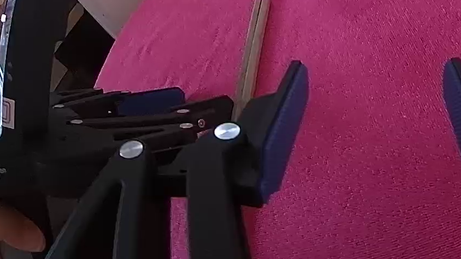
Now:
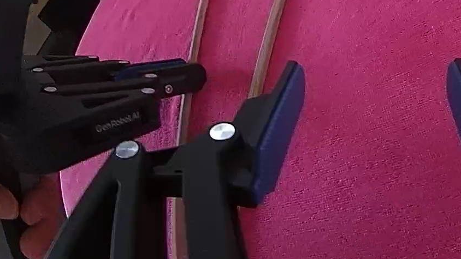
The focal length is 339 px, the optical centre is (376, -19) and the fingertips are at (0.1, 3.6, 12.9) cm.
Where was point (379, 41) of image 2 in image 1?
[381, 57]
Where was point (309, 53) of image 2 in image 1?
[317, 72]
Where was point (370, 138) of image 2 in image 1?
[376, 147]
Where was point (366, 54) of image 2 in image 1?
[369, 70]
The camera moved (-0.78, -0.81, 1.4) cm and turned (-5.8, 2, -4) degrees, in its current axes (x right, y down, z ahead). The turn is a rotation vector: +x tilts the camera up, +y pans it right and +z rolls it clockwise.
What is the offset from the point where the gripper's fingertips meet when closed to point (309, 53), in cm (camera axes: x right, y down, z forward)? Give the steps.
Same point in image 1: (317, 72)
Lens distortion: too large to triangulate
Estimated depth ≈ 19.2 cm
Right of the camera ≈ -3.9 cm
Down from the camera ≈ 4.2 cm
Offset = (right, down, depth) − fingertips = (-3.9, 4.2, 19.2) − (0.1, 3.6, 12.9) = (-4.0, 0.6, 6.3) cm
Would the fingertips close on that exact spot? no
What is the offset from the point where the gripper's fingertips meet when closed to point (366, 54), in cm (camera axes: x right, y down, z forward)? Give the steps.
Same point in image 1: (369, 70)
Lens distortion: too large to triangulate
Estimated depth ≈ 18.4 cm
Right of the camera = (x − centre x) × depth ÷ focal length = (366 − 376) × 18.4 ÷ 339 = -0.5 cm
Down from the camera = (y − centre y) × depth ÷ focal length = (54 − (-19)) × 18.4 ÷ 339 = 4.0 cm
Offset = (right, down, depth) − fingertips = (-0.5, 4.0, 18.4) − (0.1, 3.6, 12.9) = (-0.6, 0.4, 5.5) cm
Would the fingertips close on that exact spot? no
